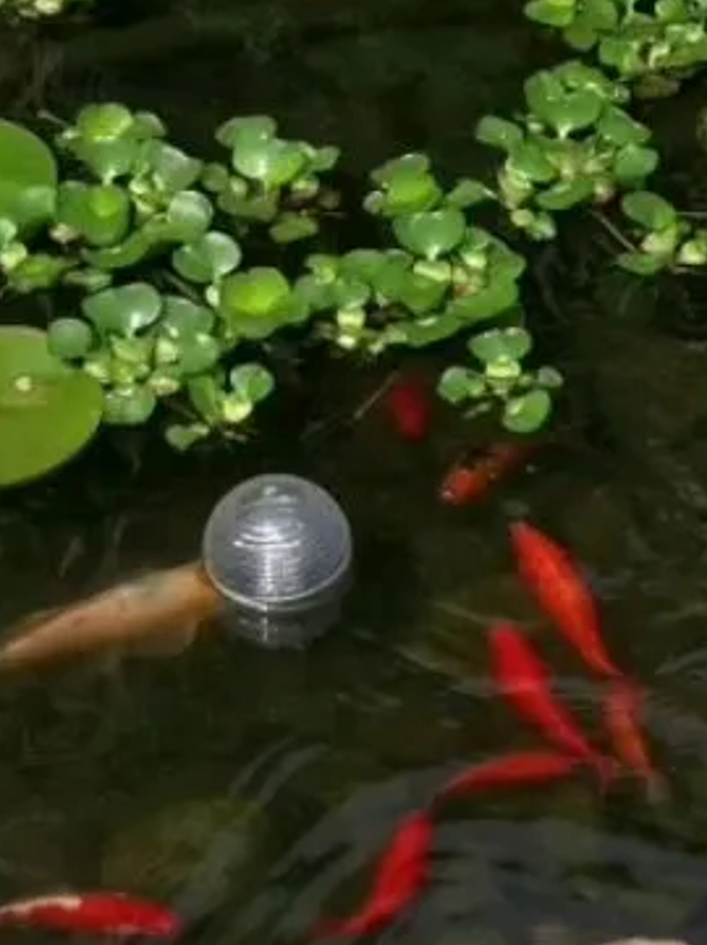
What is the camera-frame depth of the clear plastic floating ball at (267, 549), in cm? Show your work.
Edge pixels: (276, 473), (276, 647)
Physical size parallel to the image plane ~ 32.8 cm
Size in the image = 647 - 473 = 174 px
Focal length ~ 2730 px
Distance = focal length * physical size / size in the image = 2730 * 32.8 / 174 = 514.6 cm
